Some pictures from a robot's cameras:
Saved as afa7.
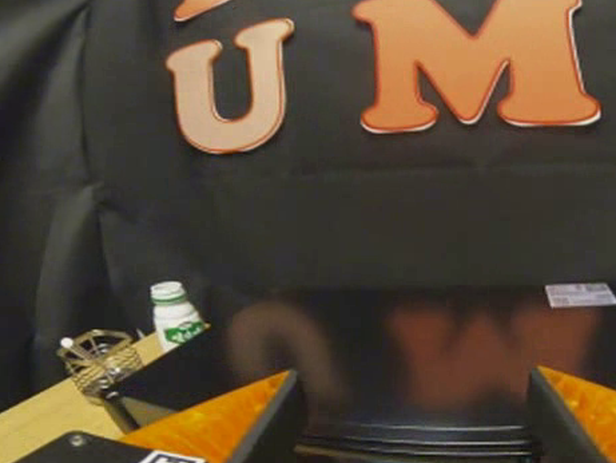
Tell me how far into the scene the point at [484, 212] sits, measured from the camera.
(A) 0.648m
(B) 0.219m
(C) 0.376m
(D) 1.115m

(A)

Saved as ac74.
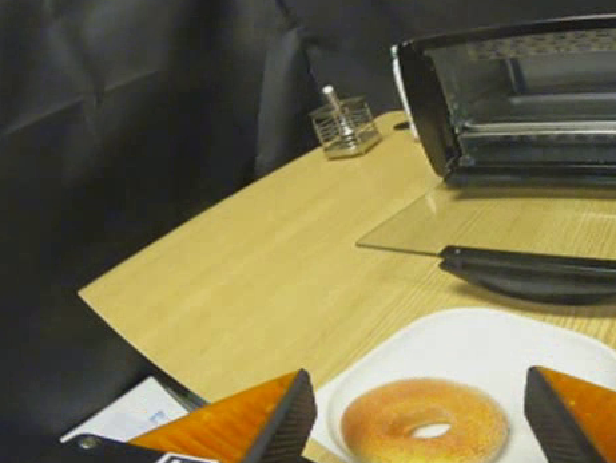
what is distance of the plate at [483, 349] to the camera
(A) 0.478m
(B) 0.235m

(B)

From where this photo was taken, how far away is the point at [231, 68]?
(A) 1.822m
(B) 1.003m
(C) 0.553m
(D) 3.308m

(B)

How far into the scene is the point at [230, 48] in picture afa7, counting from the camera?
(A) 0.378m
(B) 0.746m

(B)

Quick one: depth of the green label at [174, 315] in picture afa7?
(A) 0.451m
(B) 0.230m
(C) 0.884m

(A)

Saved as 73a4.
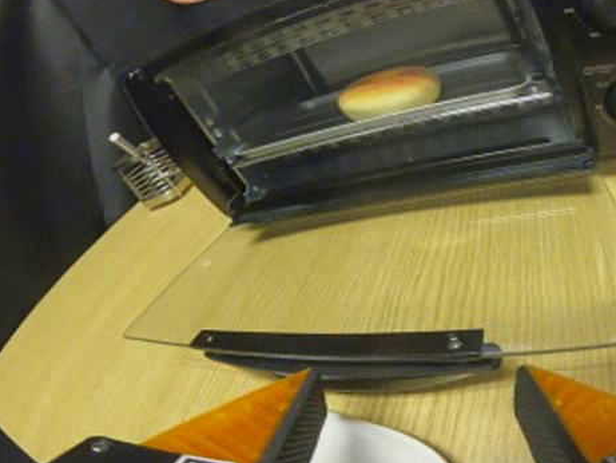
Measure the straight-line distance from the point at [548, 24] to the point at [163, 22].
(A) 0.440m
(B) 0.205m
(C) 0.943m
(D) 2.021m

(C)

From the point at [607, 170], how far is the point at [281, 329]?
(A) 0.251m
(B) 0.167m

(A)

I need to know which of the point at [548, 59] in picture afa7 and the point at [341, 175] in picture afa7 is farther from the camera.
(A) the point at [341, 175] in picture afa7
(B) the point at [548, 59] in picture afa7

(A)

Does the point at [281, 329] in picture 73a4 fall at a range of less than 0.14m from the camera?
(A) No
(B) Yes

(A)

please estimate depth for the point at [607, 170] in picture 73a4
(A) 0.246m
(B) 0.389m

(A)

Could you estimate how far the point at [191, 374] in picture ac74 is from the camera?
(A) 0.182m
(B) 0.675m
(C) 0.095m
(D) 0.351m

(D)

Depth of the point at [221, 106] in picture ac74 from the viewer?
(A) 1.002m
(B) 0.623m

(A)

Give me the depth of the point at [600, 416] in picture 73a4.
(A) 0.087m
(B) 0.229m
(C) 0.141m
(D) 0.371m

(A)

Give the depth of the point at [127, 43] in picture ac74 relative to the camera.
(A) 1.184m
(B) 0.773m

(B)

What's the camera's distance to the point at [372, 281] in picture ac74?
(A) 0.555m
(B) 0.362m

(B)

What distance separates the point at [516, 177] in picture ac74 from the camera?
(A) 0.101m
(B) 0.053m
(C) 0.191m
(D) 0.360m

(D)

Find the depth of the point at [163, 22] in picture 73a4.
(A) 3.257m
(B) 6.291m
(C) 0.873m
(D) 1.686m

(C)

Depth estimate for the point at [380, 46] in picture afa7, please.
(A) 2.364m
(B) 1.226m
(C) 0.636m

(C)

